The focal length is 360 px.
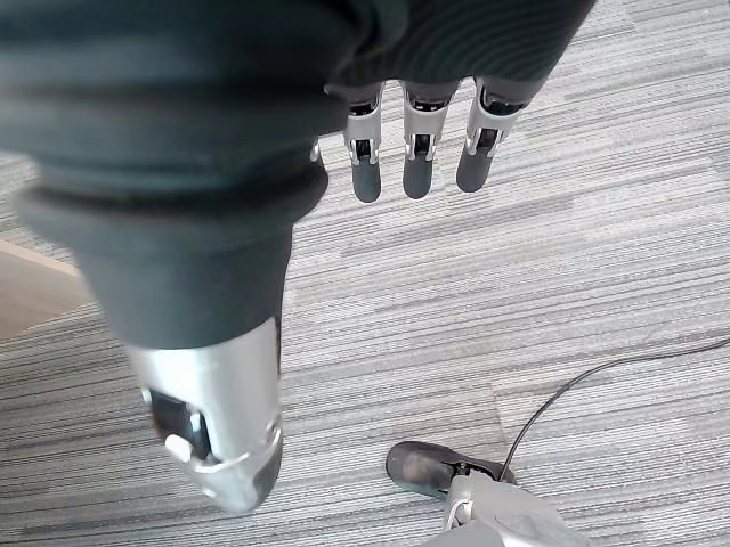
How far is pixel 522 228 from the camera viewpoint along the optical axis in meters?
0.561

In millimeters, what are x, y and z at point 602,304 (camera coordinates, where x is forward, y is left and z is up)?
(511, -360, -20)

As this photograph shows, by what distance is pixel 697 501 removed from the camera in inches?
16.98

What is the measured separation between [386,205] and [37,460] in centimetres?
69.7

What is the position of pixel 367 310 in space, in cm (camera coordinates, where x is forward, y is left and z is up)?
(56.4, -3.1, -3.1)

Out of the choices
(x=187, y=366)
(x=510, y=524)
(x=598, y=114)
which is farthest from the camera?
(x=598, y=114)

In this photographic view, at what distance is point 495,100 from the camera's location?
0.123 meters

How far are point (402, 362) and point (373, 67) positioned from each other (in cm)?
48.4

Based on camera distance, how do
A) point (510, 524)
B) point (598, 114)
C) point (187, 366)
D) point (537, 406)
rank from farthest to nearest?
point (598, 114)
point (537, 406)
point (510, 524)
point (187, 366)

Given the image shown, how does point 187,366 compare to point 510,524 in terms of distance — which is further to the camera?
point 510,524

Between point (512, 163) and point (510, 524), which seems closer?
point (510, 524)

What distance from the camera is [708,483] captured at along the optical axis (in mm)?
434

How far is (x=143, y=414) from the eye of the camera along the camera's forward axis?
561mm

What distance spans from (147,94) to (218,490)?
75mm

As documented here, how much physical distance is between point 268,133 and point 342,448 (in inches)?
20.59

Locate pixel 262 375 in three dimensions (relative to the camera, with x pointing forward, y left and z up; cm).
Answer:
(6.9, 1.6, -1.6)

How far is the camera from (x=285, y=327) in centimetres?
58.2

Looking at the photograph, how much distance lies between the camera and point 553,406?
0.487m

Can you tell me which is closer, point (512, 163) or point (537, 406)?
point (537, 406)

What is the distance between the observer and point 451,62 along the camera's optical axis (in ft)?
0.253

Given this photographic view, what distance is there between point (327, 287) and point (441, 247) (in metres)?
0.194

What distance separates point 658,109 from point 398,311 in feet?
1.742

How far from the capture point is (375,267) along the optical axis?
585 millimetres
